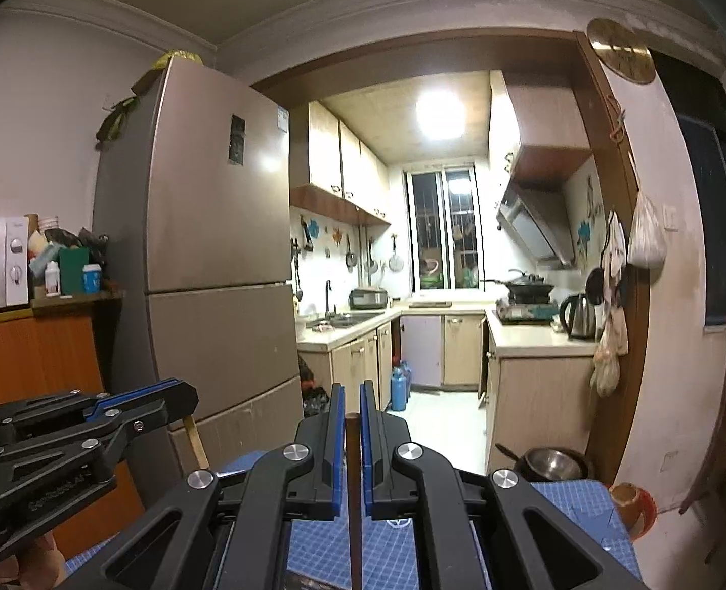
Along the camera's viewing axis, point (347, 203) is 2.22 m out.
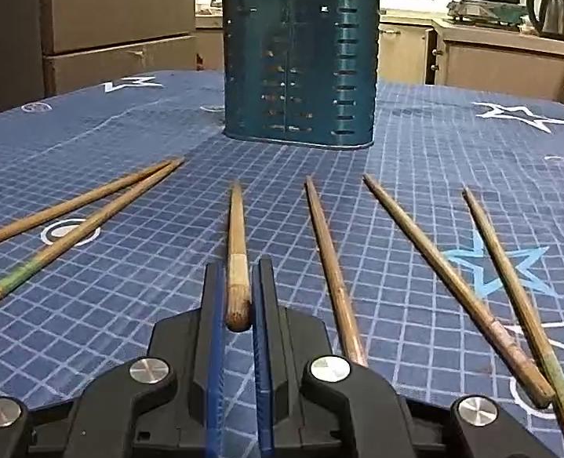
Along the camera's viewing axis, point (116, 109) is 0.56 m out.
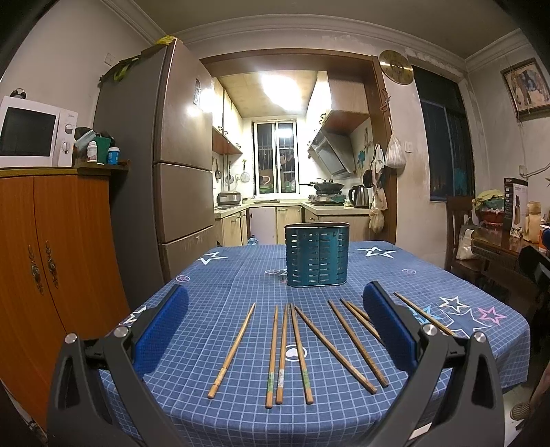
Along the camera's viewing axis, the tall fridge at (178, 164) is 0.89 m out.
